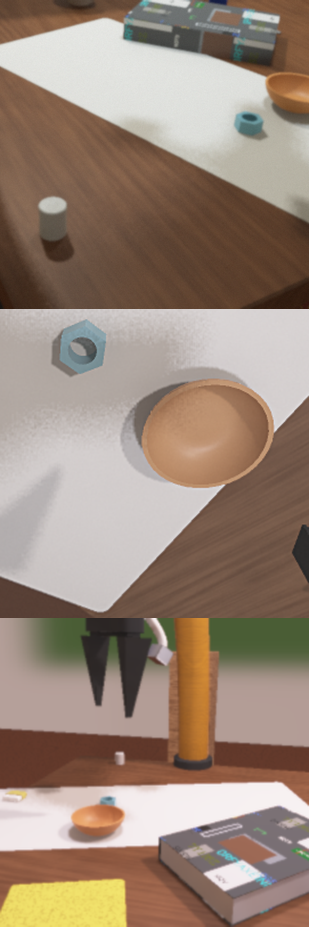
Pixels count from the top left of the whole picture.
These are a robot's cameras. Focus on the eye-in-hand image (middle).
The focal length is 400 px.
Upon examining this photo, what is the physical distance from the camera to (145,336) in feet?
0.781

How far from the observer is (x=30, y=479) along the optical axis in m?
0.295

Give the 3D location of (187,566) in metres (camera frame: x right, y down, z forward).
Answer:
(0.027, 0.088, 0.365)

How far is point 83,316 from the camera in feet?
0.743

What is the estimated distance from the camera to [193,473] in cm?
28.1

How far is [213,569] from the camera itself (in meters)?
0.370

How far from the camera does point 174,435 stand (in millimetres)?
277

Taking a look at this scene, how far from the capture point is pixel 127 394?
260mm

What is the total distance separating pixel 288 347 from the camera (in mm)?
251

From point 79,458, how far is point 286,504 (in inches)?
6.37

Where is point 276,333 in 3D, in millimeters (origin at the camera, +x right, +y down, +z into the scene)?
(70, -77, 245)
